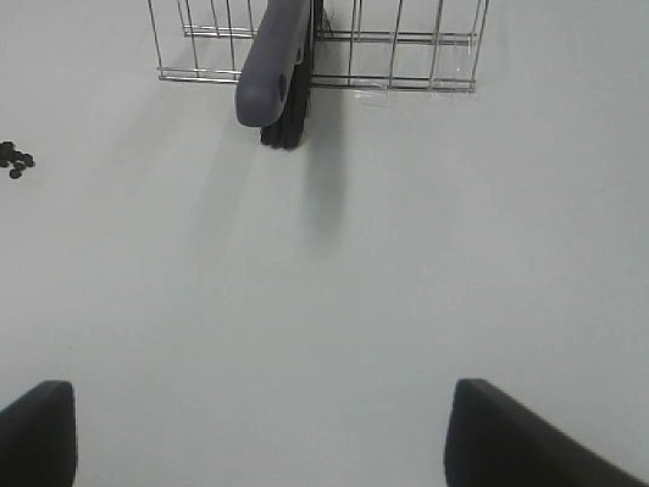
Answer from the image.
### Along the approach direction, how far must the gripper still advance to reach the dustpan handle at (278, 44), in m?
0.294

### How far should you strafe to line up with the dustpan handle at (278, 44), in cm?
1.7 right

